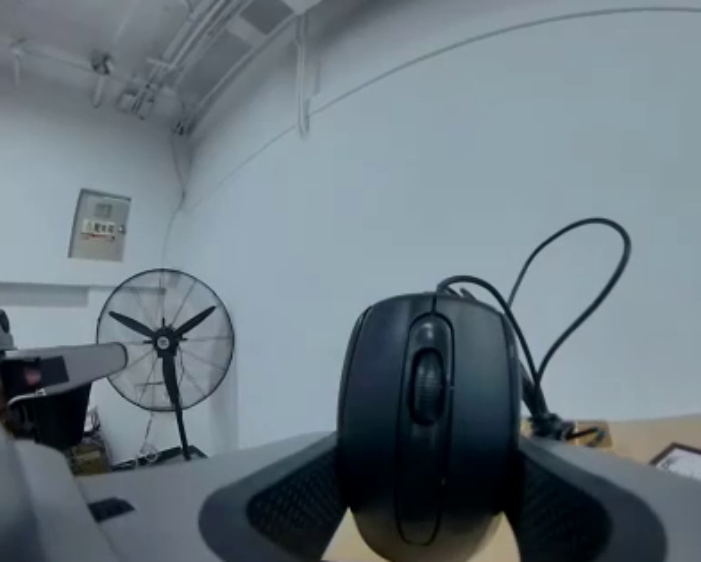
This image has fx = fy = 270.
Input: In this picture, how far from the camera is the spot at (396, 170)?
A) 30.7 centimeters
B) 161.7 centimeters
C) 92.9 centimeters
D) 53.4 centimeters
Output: C
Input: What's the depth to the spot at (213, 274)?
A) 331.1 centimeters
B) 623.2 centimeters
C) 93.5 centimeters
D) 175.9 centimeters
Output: D
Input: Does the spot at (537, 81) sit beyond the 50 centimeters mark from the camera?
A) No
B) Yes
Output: B
